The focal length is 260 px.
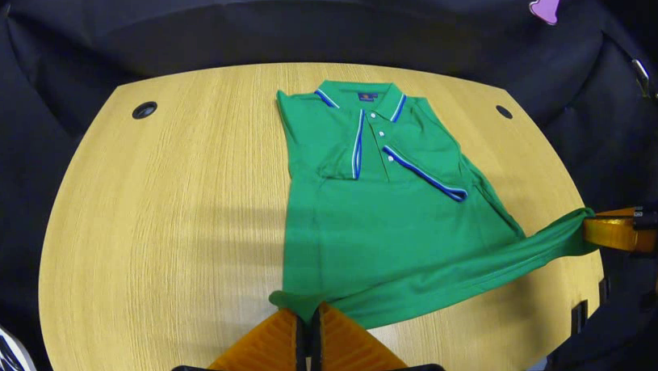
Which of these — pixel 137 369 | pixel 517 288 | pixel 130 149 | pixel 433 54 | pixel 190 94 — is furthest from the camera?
pixel 433 54

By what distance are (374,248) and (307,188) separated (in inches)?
4.52

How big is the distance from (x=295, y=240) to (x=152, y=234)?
17.6 cm

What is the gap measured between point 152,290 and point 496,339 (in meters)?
0.418

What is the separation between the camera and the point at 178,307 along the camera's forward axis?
207mm

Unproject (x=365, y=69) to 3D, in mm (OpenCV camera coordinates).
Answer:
(89, -309, 546)

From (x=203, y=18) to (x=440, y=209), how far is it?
1.867ft

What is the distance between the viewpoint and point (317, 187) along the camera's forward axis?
0.319 metres

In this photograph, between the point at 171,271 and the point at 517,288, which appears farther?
the point at 517,288

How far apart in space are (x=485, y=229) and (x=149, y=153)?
1.692ft

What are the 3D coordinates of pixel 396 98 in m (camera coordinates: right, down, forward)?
(0.132, -0.194, 0.469)

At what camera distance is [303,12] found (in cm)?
40.6

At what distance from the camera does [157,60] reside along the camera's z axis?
416 millimetres

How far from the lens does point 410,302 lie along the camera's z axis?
0.773 feet

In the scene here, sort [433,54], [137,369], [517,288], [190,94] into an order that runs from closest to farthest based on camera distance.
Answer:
[137,369], [517,288], [190,94], [433,54]

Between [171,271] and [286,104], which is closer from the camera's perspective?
[171,271]

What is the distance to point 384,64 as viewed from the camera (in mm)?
558

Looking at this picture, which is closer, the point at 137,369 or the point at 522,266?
the point at 137,369

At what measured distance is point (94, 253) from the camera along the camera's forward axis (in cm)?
21.8

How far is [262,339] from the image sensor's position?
0.318ft

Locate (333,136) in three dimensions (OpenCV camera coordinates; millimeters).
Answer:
(8, -86, 391)

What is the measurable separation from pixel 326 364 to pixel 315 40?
59.2 centimetres

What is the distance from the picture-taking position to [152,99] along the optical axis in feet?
1.375
